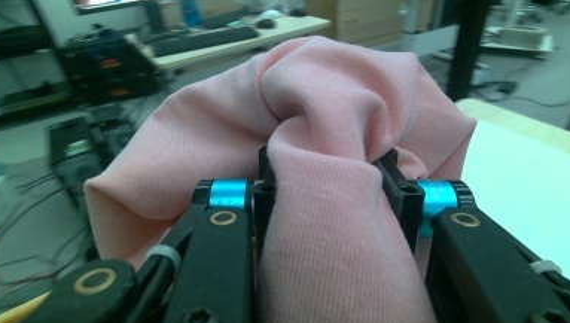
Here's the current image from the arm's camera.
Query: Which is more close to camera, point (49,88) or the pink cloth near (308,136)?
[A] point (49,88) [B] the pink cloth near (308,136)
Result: [B]
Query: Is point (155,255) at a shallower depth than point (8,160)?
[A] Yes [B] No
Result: [A]
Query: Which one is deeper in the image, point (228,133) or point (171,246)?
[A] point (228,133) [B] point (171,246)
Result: [A]
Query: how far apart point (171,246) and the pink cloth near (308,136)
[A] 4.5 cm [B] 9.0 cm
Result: [A]
